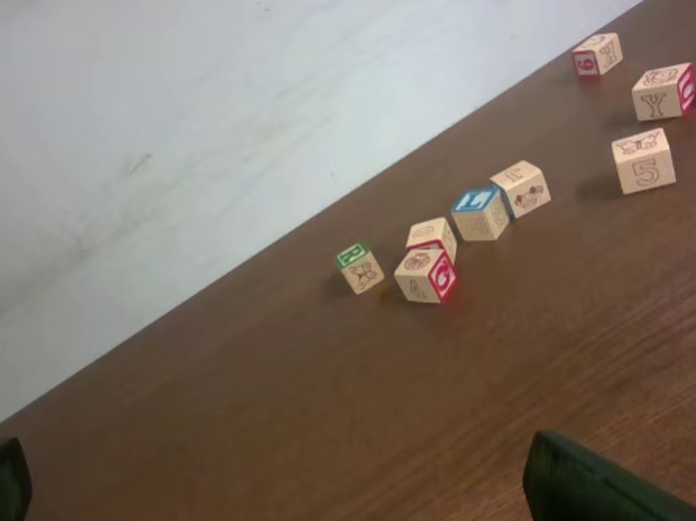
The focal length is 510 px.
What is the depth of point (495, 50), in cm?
59.4
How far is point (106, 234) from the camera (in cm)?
58.9
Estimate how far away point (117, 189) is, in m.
0.571
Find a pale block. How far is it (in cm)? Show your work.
Position in the image: (642, 153)
Edges: (637, 134), (650, 188)
Span in the image = √((650 − 637)² + (188 − 134)²) = 56 px
Physical span ≈ 4.0 cm
Distance from the camera = focal length × physical span ÷ span in the image = 510 × 4.0 ÷ 56 = 36.4 cm
